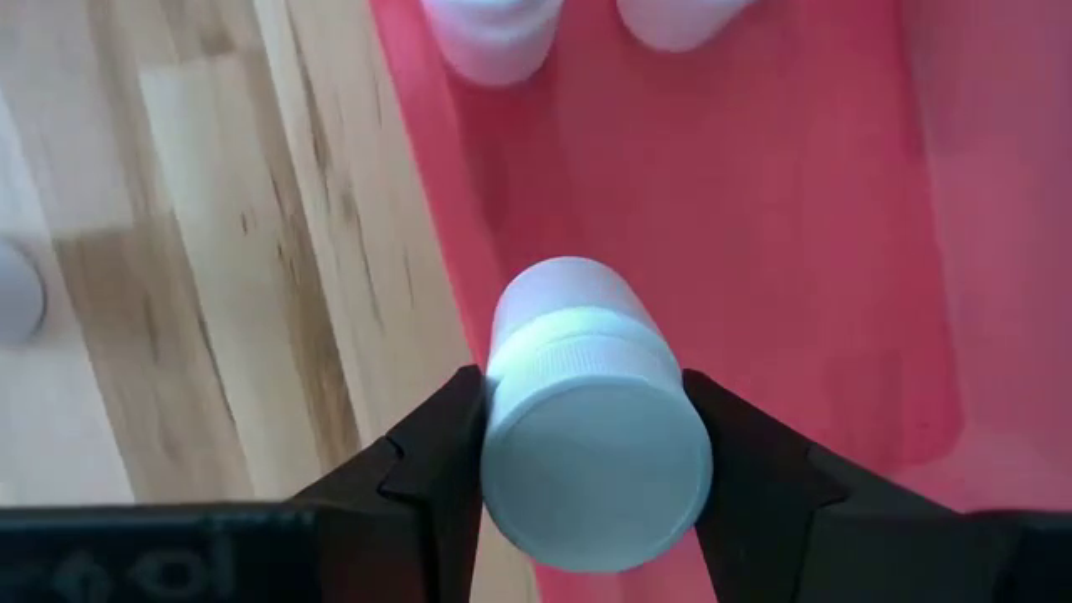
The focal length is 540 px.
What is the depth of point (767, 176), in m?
0.198
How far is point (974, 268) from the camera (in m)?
0.197
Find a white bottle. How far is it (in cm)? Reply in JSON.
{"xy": [597, 463], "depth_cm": 8.4}
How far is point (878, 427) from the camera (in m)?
0.215
